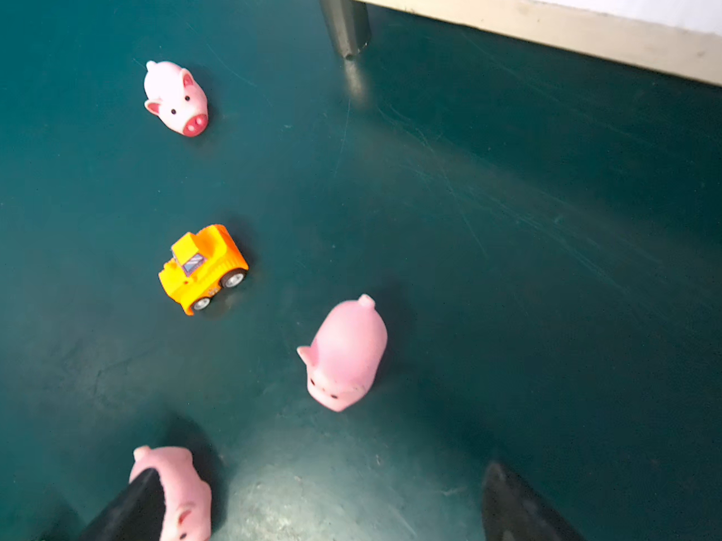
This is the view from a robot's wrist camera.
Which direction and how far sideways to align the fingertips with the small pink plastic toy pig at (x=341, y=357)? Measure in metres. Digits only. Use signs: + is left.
-0.014
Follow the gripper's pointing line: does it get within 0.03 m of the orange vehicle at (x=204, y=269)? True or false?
false
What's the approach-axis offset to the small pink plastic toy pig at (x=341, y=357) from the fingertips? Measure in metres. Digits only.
0.067
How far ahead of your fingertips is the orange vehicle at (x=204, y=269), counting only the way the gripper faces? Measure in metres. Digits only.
0.112
